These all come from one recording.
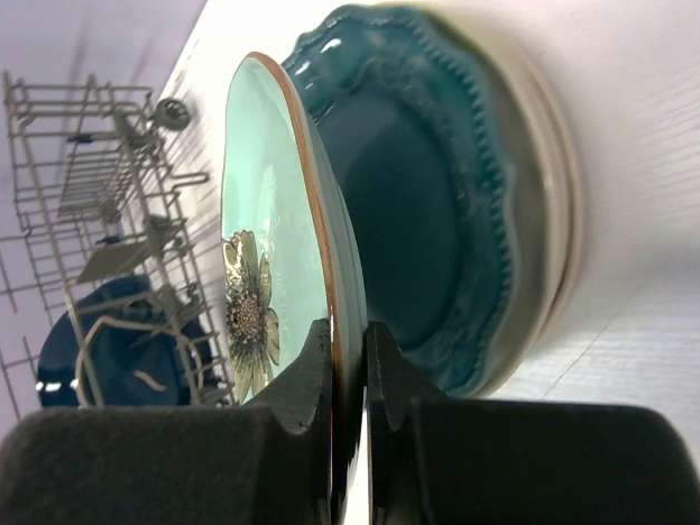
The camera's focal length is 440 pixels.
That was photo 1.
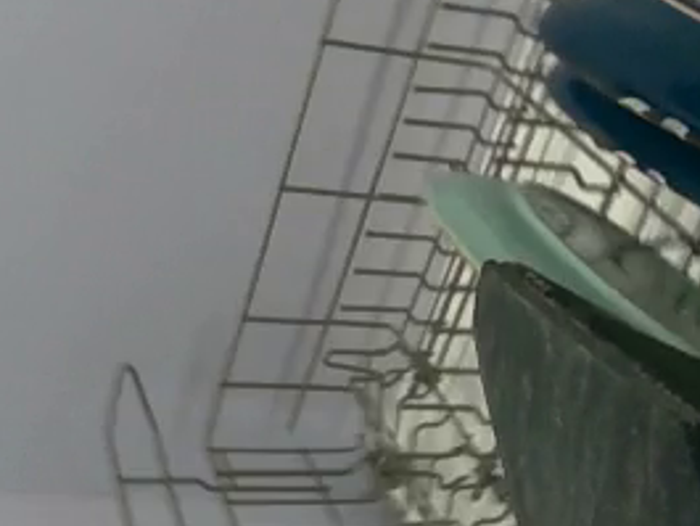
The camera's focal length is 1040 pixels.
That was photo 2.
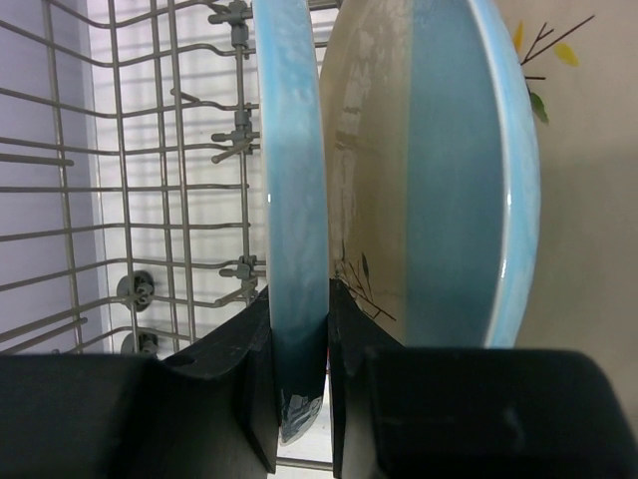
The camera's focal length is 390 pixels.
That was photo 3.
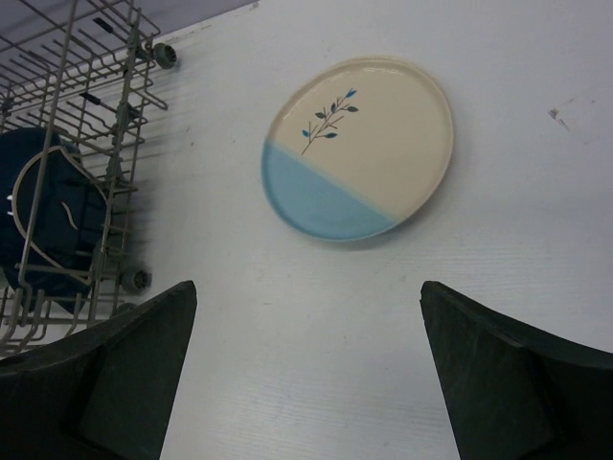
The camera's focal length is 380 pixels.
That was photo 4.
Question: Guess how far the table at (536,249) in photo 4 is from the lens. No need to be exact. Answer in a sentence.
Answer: The depth of the table at (536,249) in photo 4 is 0.32 metres.

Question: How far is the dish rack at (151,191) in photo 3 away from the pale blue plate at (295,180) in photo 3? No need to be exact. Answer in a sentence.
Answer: A straight line from the dish rack at (151,191) in photo 3 to the pale blue plate at (295,180) in photo 3 would be 0.26 metres long.

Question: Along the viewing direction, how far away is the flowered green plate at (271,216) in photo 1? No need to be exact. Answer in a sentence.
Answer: The estimated depth of the flowered green plate at (271,216) in photo 1 from the camera is 0.23 metres.

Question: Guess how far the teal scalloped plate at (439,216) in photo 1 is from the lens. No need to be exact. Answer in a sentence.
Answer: The teal scalloped plate at (439,216) in photo 1 has a depth from the camera of 0.18 metres.

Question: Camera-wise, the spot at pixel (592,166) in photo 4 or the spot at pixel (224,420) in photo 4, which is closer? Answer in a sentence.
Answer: The nearer to the camera, of the spot at pixel (592,166) in photo 4 and the spot at pixel (224,420) in photo 4, is the spot at pixel (592,166) in photo 4.

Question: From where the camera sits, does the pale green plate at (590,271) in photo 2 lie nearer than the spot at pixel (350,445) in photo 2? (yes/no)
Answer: yes

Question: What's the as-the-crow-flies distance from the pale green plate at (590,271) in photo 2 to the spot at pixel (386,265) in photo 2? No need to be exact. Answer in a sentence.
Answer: The distance from the pale green plate at (590,271) in photo 2 to the spot at pixel (386,265) in photo 2 is 0.39 metres.

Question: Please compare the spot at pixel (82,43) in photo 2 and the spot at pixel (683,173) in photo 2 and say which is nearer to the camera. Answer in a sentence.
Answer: Between the spot at pixel (82,43) in photo 2 and the spot at pixel (683,173) in photo 2, the lens is nearest to the spot at pixel (683,173) in photo 2.

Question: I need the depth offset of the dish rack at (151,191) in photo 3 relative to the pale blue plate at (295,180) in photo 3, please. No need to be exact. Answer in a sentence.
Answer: Depth-wise, the dish rack at (151,191) in photo 3 exceeds the pale blue plate at (295,180) in photo 3 by 0.22 metres.

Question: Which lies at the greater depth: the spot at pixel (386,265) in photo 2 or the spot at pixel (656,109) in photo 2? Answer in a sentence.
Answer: From the camera's viewpoint, the farther of the spot at pixel (386,265) in photo 2 and the spot at pixel (656,109) in photo 2 is the spot at pixel (386,265) in photo 2.

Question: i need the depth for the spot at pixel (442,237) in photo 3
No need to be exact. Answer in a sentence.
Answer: The spot at pixel (442,237) in photo 3 sits 0.11 metres from the camera.

